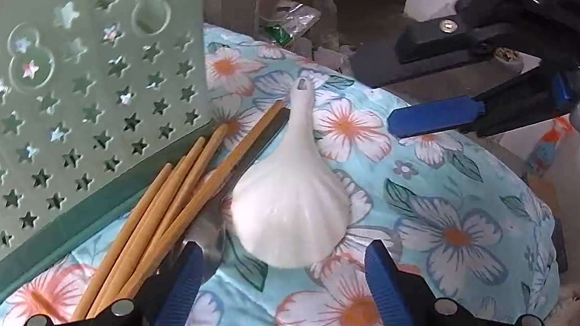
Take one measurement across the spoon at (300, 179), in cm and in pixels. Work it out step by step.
Physical span ≈ 6.5 cm
Endpoints: (263, 158), (352, 208)
Span in the image = √((352 − 263)² + (208 − 158)²) = 102 px
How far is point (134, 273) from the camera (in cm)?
13.7
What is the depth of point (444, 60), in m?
0.116
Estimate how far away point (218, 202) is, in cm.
18.5
